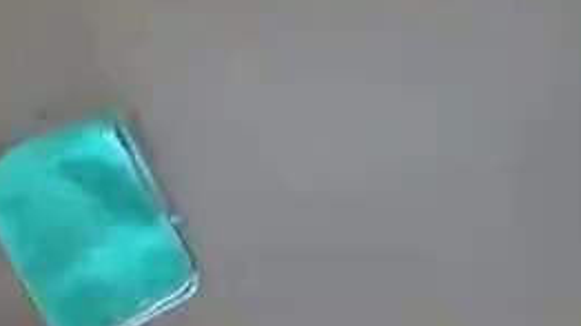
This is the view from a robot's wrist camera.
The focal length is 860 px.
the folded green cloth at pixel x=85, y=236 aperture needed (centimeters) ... 11.6
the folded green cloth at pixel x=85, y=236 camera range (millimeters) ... 599
